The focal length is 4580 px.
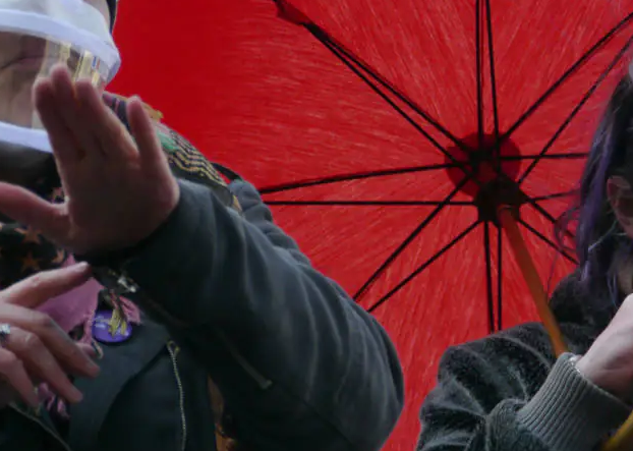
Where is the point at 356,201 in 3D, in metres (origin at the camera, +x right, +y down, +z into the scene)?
(0.08, -0.05, 8.64)

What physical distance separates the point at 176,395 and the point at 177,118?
3.39 meters

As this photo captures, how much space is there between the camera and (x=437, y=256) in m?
8.62

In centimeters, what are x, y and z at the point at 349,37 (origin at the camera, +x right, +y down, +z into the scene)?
(6, -35, 852)

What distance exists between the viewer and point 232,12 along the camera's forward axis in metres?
8.48

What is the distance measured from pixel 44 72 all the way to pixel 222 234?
58cm

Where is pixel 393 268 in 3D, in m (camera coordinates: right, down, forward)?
(0.14, 0.08, 8.64)

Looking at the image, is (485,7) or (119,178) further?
(485,7)

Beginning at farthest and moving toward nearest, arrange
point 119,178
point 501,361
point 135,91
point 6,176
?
1. point 135,91
2. point 501,361
3. point 6,176
4. point 119,178

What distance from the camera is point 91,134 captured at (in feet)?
14.6

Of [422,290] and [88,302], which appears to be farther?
[422,290]

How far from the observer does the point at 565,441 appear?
18.8 ft

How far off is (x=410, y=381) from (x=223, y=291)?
148 inches

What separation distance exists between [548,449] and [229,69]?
2.95 metres

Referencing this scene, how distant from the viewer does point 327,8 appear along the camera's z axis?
8466 millimetres

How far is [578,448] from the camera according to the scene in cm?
572

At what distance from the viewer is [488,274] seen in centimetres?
861

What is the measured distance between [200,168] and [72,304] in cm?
42

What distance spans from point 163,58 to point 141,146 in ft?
12.9

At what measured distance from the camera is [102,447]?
199 inches

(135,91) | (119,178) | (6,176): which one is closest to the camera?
(119,178)

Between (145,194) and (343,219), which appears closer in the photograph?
(145,194)

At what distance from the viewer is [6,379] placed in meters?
4.60
